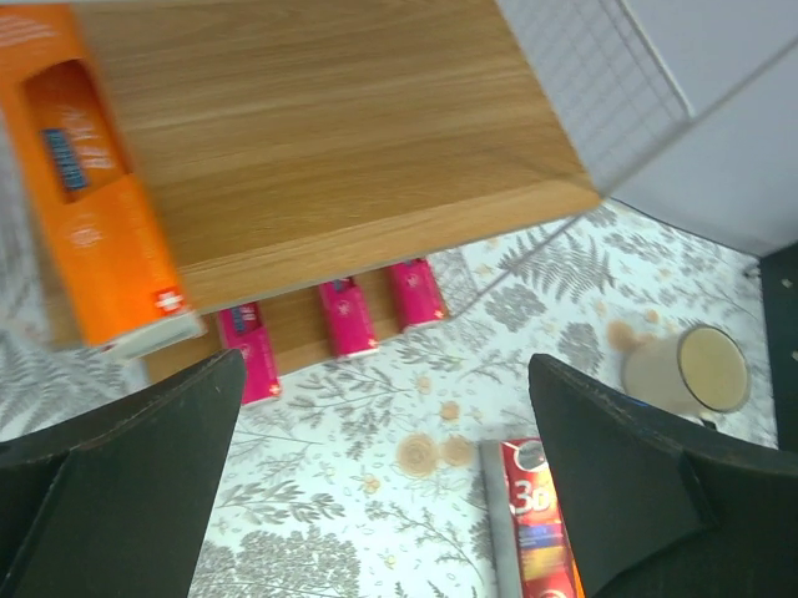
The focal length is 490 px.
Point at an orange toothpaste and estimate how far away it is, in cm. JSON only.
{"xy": [100, 187], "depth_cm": 19.3}
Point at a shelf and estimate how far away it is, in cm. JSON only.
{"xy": [389, 243], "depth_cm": 24.6}
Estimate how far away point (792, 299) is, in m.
0.59
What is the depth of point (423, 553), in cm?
44.1
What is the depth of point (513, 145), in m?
0.28
